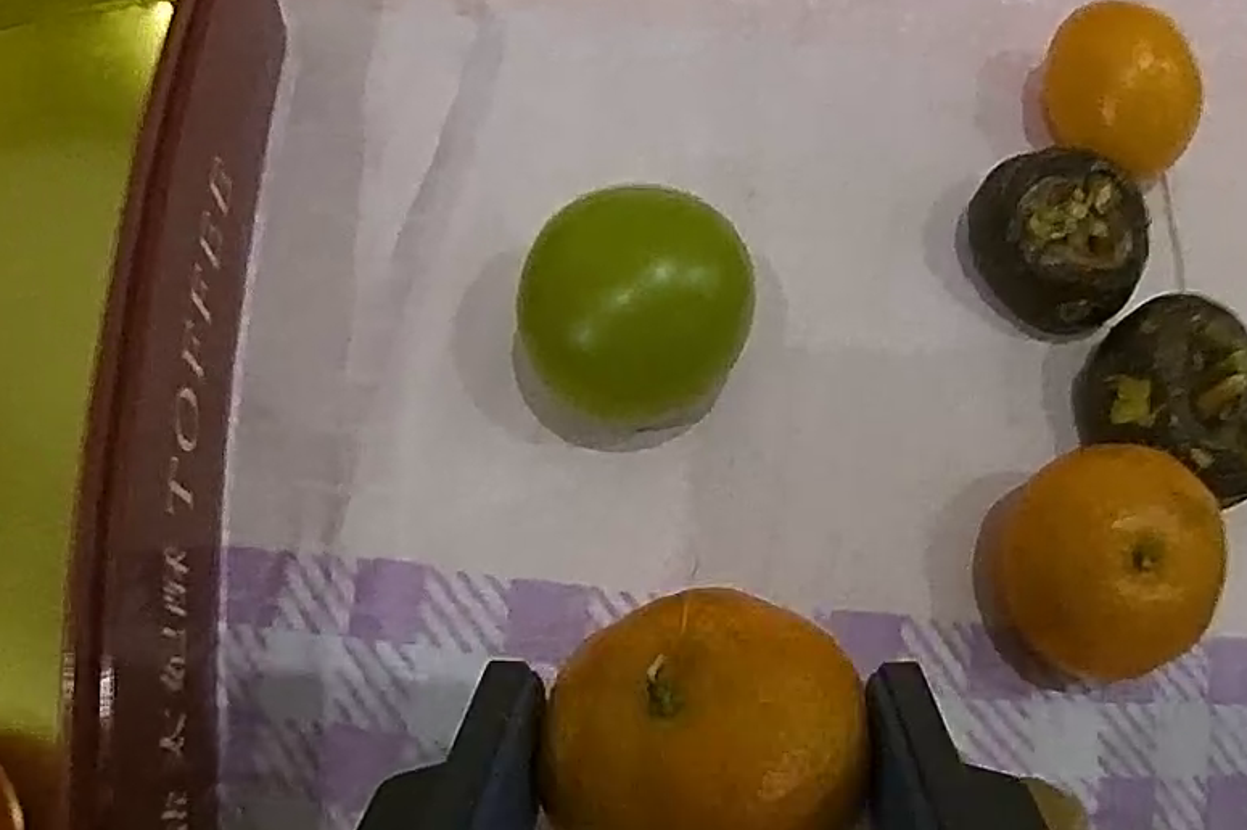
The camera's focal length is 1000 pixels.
Prompt: How wide is the green fruit, for grasping purposes?
A) 1.4 cm B) 0.9 cm C) 3.6 cm D) 2.2 cm
Response: C

Prompt: How far do you reckon the mandarin at (x=705, y=751) is from the green fruit at (x=636, y=317)?
A) 4.0 cm B) 6.6 cm C) 2.4 cm
Response: B

Prompt: The green fruit or the mandarin, which one's closer?
A) the mandarin B) the green fruit
Response: A

Prompt: How far does the toffee tin lie from the point of view of this shot?
A) 18.8 cm B) 13.1 cm
Response: B

